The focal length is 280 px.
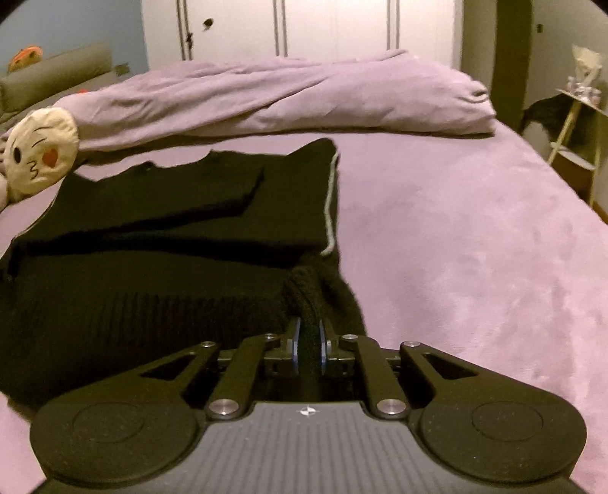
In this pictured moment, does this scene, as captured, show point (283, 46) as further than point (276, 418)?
Yes

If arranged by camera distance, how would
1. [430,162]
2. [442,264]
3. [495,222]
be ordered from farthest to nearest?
[430,162] > [495,222] > [442,264]

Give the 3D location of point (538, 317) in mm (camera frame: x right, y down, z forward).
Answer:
(199, 52, 180)

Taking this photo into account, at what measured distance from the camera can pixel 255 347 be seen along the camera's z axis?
9.1 centimetres

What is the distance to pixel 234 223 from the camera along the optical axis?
27.5 cm

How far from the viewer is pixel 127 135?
566 millimetres

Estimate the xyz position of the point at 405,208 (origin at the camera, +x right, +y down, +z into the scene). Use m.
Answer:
(0.112, -0.056, 0.310)

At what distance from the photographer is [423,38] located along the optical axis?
4.574 ft

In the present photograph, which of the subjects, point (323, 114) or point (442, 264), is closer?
point (442, 264)

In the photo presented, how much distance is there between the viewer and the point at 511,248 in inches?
9.83

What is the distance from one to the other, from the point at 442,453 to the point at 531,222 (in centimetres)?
37.1

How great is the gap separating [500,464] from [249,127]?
63.2cm

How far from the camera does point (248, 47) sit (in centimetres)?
165.6

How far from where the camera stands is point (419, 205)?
31.4cm

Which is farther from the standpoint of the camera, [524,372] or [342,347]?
[524,372]

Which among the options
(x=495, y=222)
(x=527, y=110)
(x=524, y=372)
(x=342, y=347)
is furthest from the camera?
(x=527, y=110)

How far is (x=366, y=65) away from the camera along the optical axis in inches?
21.45

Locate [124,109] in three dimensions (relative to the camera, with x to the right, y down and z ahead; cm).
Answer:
(-46.2, -37.3, 53.4)

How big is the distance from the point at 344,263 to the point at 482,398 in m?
0.201

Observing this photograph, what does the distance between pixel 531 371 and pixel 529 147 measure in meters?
0.653

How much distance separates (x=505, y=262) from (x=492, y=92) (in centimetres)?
361.9

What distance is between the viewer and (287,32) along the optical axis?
154.7 cm

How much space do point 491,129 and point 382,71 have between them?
29.0 cm
